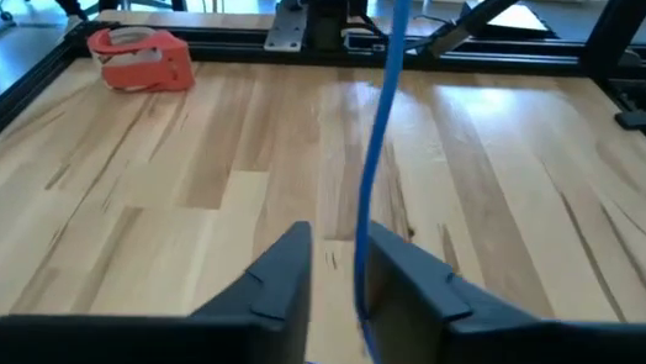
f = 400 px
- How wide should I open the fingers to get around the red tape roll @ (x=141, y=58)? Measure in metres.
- Approx. 0.118 metres
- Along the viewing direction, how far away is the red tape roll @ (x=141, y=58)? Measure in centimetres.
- Approx. 49.1 centimetres
